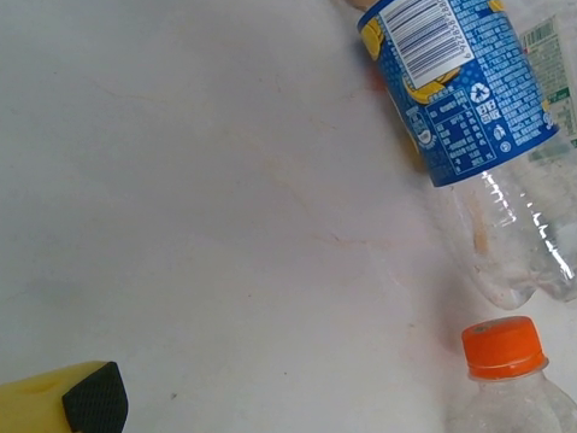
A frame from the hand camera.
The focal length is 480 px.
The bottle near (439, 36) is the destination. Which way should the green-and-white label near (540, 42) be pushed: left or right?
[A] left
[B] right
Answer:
A
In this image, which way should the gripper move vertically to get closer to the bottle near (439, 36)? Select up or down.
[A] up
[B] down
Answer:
A
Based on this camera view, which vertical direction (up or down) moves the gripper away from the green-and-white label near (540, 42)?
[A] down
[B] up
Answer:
A
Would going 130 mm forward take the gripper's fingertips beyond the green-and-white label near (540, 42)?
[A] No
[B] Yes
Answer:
A
